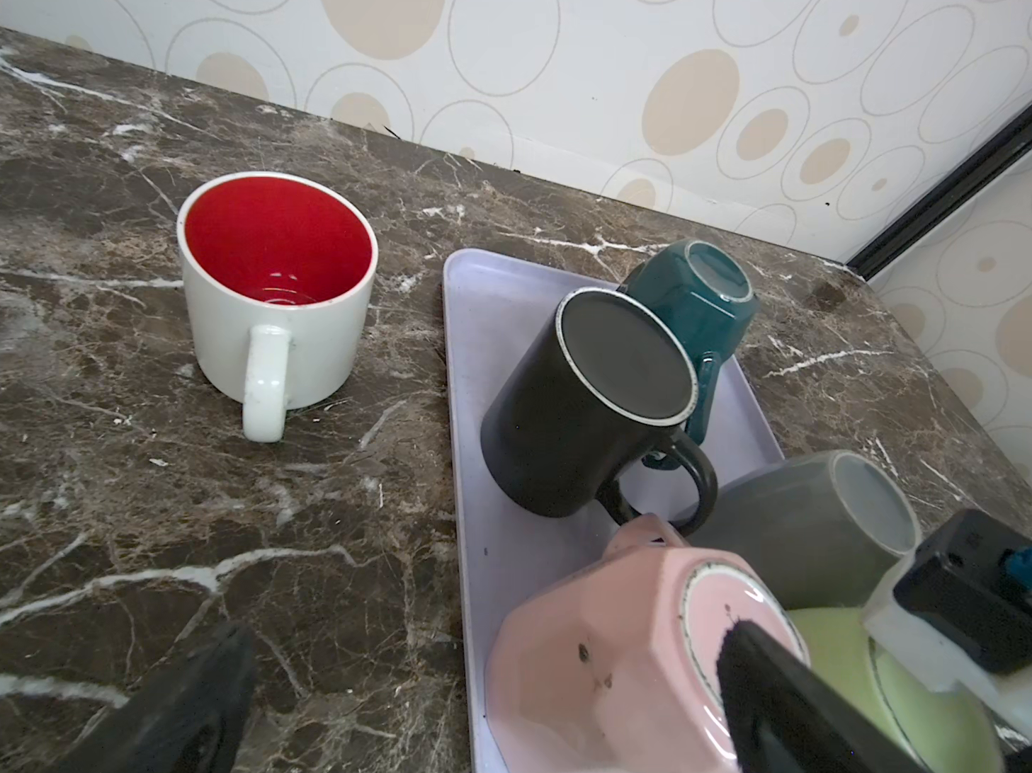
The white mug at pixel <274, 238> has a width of 7.9 cm.
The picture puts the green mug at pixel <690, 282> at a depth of 26.3 cm.
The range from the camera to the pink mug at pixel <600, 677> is 14.7 cm.
